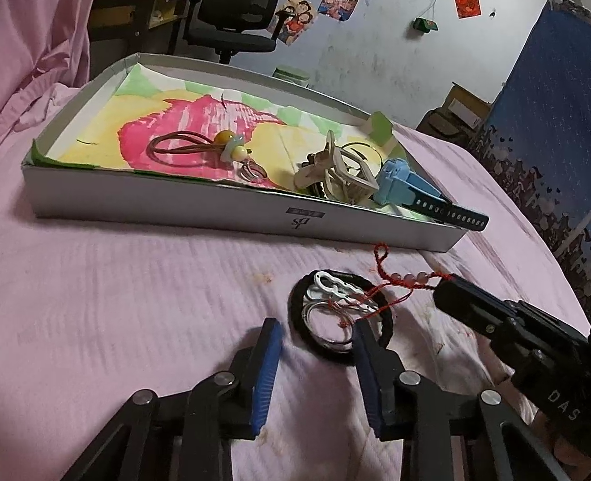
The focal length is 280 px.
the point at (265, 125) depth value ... 27 cm.
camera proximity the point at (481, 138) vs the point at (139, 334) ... The point at (139, 334).
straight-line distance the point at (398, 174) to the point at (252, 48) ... 139 cm.
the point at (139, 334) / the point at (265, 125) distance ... 24 cm.
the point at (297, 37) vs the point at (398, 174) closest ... The point at (398, 174).
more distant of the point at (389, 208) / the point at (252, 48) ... The point at (252, 48).
